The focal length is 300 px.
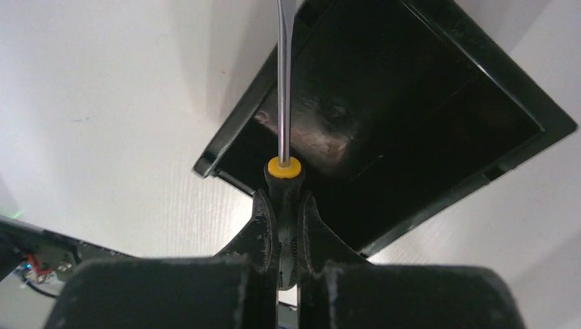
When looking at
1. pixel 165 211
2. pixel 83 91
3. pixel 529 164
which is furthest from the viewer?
pixel 165 211

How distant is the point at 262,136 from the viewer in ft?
0.794

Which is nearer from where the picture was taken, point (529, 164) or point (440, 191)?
point (440, 191)

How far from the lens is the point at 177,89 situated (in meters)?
0.230

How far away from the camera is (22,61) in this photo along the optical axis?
239mm

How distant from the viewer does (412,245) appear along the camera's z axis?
0.945 ft

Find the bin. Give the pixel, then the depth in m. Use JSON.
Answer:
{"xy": [425, 89], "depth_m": 0.196}

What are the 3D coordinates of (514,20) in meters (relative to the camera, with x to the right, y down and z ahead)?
(0.126, -0.082, 0.167)

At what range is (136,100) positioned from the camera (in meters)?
0.243

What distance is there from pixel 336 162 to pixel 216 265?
21.5 cm

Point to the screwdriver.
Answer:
(283,103)

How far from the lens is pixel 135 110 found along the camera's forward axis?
0.249 m

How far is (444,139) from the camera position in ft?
0.569

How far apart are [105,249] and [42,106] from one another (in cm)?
20.3

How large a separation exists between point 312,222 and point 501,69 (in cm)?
9.6

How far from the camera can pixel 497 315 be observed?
0.031m

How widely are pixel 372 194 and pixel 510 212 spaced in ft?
0.441

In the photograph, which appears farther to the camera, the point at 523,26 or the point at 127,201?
the point at 127,201

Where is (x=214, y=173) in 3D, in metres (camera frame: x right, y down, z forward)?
(-0.057, 0.007, 0.212)
